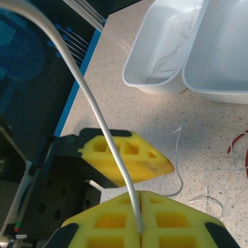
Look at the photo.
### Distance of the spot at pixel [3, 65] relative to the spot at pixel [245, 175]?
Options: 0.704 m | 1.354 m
0.704 m

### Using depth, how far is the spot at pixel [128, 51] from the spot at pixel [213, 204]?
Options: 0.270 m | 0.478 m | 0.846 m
0.478 m

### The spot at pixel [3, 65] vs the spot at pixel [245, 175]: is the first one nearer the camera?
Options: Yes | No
No

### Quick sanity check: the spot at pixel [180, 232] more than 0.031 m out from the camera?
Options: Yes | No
Yes

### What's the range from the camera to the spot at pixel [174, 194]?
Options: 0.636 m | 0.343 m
0.343 m

